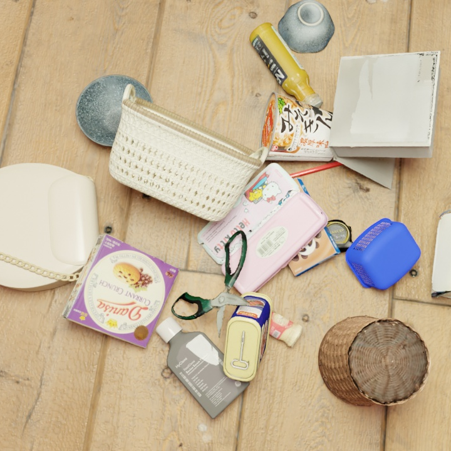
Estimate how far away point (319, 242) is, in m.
0.99
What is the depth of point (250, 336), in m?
0.89
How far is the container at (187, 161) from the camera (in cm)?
94.3
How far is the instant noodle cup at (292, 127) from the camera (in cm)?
102.8
